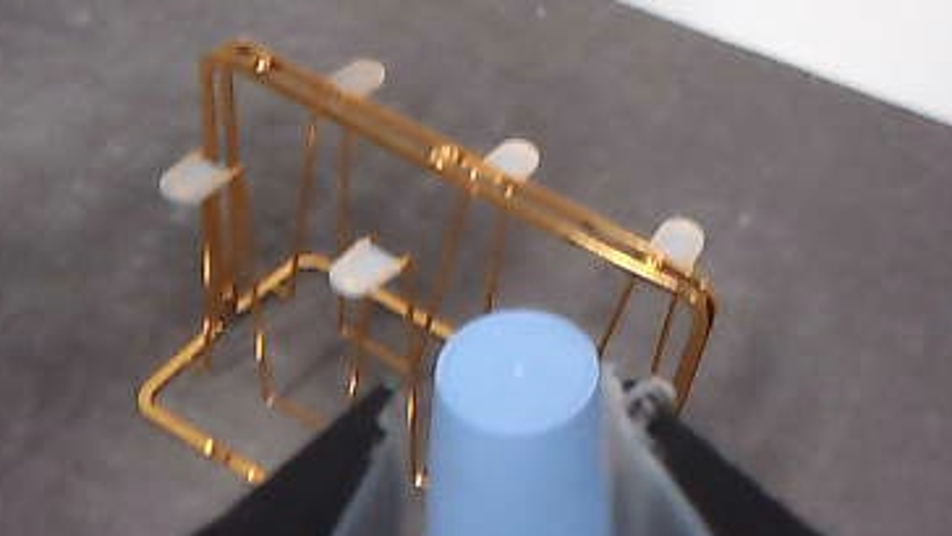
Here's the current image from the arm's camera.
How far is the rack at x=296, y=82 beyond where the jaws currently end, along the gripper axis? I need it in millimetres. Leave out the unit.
354
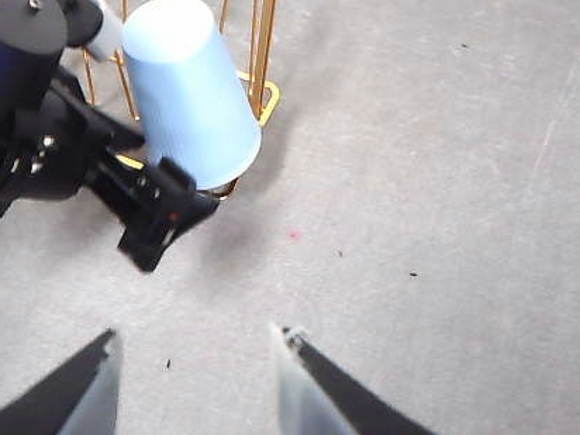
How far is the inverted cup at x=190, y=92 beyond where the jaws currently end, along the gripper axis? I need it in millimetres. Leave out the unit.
258
